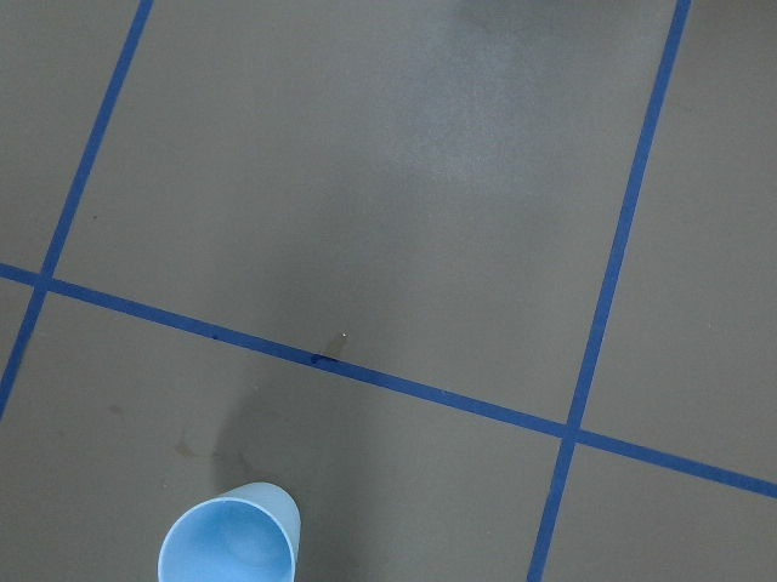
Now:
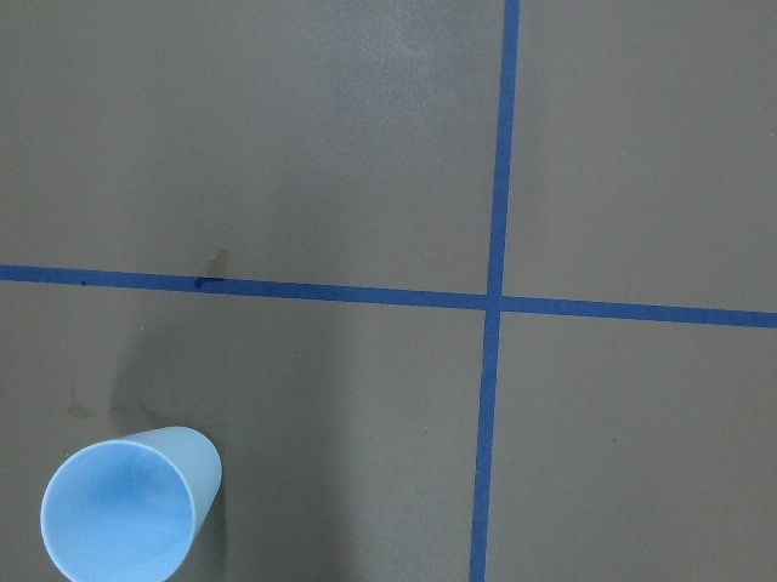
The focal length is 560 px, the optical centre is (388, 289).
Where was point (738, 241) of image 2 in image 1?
out of view
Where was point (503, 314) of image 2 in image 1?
[577, 445]
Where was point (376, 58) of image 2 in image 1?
[509, 197]
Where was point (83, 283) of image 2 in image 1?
[214, 337]
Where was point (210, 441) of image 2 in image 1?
[295, 503]
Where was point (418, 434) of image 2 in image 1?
[480, 538]
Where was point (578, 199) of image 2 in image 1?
[664, 356]
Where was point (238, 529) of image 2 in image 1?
out of view
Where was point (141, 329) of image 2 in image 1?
[255, 388]
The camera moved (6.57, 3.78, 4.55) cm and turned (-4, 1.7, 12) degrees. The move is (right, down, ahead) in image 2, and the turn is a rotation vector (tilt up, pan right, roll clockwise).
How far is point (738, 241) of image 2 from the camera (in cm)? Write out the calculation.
In image 1: out of view, so can't triangulate
Depth by eye ~ 36.3 cm
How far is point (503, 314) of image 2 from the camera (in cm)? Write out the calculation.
In image 1: (577, 445)
Lens distortion: small
Corrected for the turn = (577, 445) rotated by (4, -1.7, -12) degrees = (580, 363)
Parallax in x = 580 - 503 = 77 px
Pixels from centre = 580 - 388 = 192 px
Depth = (focal length * move right - pixels from centre * move ahead) / parallax = (560 * 6.57 - 192 * 4.55) / 77 = (3679.2 - 873.6) / 77 = 2805.6 / 77 = 36.4 cm
